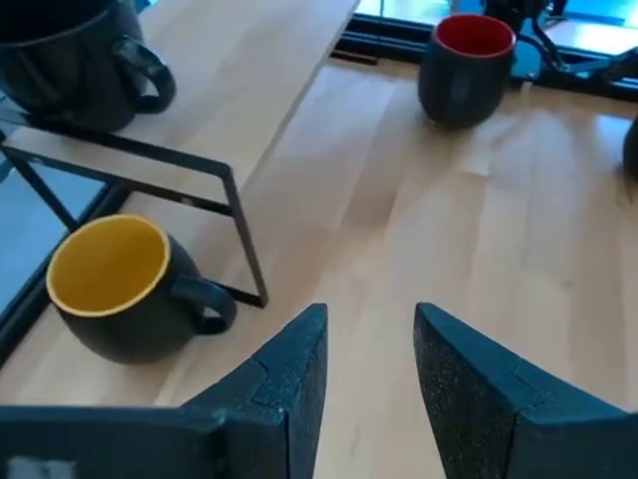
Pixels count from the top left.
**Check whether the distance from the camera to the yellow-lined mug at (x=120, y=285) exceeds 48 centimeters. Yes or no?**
no

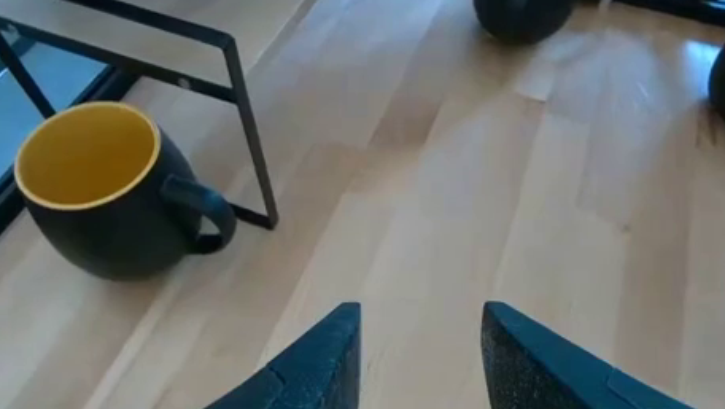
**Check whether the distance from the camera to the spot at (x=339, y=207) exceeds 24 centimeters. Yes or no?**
yes

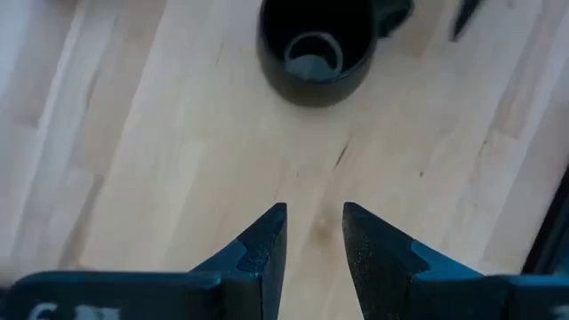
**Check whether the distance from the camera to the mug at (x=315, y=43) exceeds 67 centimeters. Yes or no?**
no

